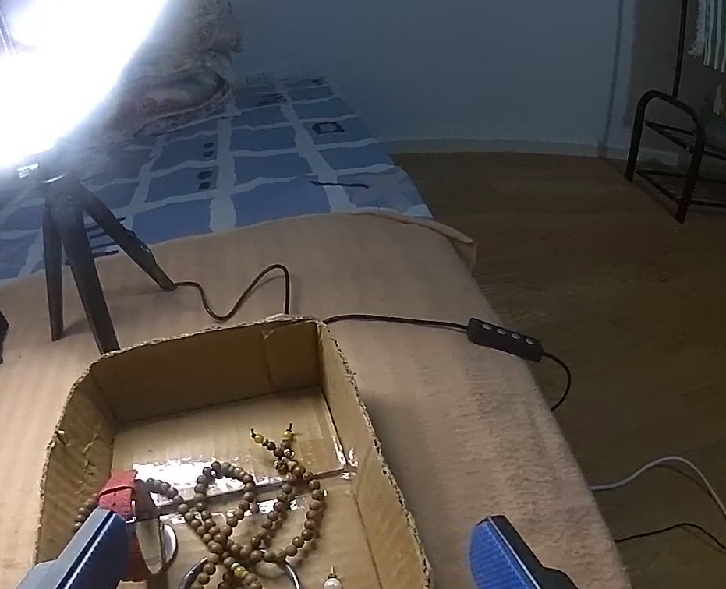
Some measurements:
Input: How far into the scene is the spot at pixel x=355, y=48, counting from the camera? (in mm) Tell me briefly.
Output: The distance between the lens and the spot at pixel x=355, y=48 is 1462 millimetres.
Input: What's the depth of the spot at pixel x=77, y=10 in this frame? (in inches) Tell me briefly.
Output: The spot at pixel x=77, y=10 appears at a camera distance of 8.9 inches.
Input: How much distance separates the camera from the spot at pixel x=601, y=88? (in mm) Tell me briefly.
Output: From the viewpoint of this photo, the spot at pixel x=601, y=88 is 1648 millimetres away.
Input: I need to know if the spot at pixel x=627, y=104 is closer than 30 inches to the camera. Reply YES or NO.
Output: NO
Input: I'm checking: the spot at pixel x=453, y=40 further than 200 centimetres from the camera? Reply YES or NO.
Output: NO
